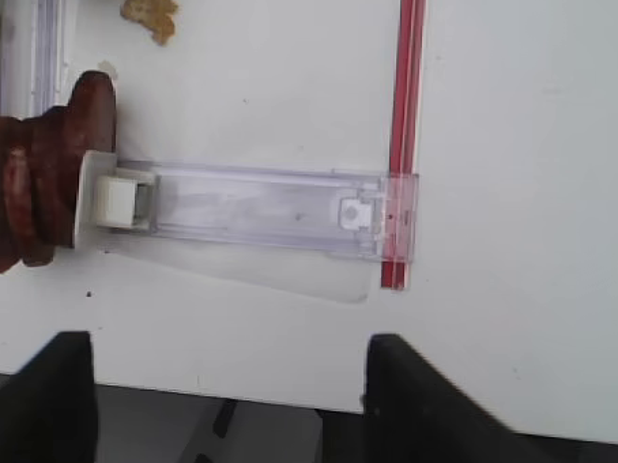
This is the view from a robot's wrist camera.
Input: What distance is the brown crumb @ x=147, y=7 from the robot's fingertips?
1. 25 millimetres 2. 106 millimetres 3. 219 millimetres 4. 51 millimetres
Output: 3
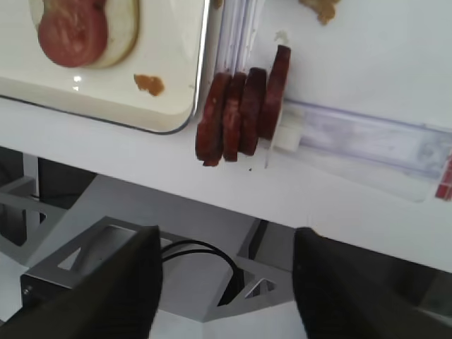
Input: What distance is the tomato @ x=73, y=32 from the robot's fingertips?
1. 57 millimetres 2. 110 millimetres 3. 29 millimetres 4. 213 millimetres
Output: 4
